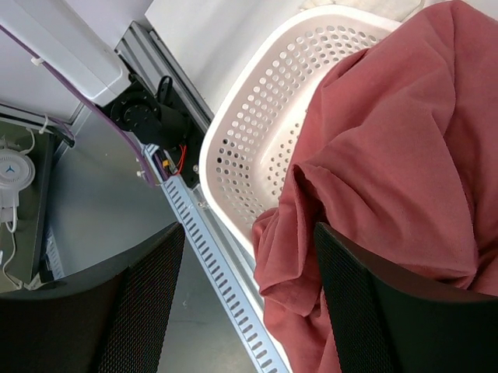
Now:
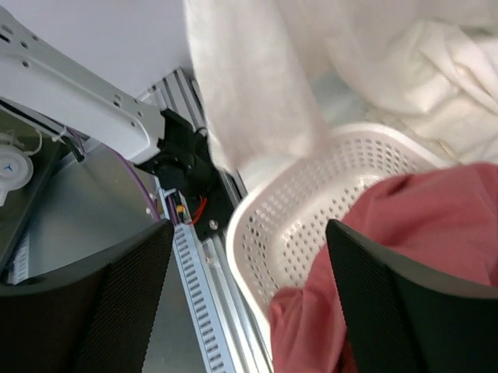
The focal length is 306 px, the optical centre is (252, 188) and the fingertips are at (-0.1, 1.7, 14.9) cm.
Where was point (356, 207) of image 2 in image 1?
[312, 104]
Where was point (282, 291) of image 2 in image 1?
[264, 214]
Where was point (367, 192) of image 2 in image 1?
[320, 84]
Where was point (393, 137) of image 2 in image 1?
[340, 14]
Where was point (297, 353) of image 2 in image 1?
[271, 262]
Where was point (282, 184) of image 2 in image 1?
[243, 106]
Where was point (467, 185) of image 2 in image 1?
[414, 35]
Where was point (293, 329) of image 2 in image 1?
[270, 242]
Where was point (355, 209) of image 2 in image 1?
[312, 106]
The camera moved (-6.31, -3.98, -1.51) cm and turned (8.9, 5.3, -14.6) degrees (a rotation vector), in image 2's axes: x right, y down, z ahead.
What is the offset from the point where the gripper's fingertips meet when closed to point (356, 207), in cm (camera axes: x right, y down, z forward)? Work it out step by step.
Match in image 1: (312, 104)
Lens distortion: small
Without the rotation = (312, 104) rotated by (-8.9, -5.3, 14.6) degrees = (295, 167)
Parallax in x = 295 − 356 = -61 px
Pixels from centre = 295 − 252 = 43 px
Depth = (focal length × move right − pixels from centre × move ahead) / parallax = (306 × (-6.31) − 43 × (-1.51)) / (-61) = (-1930.86 − (-64.93)) / (-61) = -1865.93 / (-61) = 30.6 cm
Right of the camera = (x − centre x) × depth / focal length = (356 − 252) × 30.6 / 306 = 10.4 cm
Down from the camera = (y − centre y) × depth / focal length = (207 − 188) × 30.6 / 306 = 1.9 cm
From the fingertips = (right, down, depth) − fingertips = (10.4, 1.9, 30.6) − (-0.1, 1.7, 14.9) = (10.5, 0.2, 15.7) cm
Between the fingers? no
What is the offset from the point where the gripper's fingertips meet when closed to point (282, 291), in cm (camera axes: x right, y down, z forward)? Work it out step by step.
Match in image 1: (264, 214)
Lens distortion: small
Without the rotation = (264, 214) rotated by (-8.9, -5.3, 14.6) degrees = (223, 261)
Parallax in x = 223 − 282 = -59 px
Pixels from centre = 223 − 252 = -29 px
Depth = (focal length × move right − pixels from centre × move ahead) / parallax = (306 × (-6.31) − (-29) × (-1.51)) / (-59) = (-1930.86 − 43.79) / (-59) = -1974.65 / (-59) = 33.5 cm
Right of the camera ≈ 3.3 cm
Down from the camera ≈ 11.4 cm
From the fingertips = (right, down, depth) − fingertips = (3.3, 11.4, 33.5) − (-0.1, 1.7, 14.9) = (3.4, 9.7, 18.6) cm
Between the fingers? no
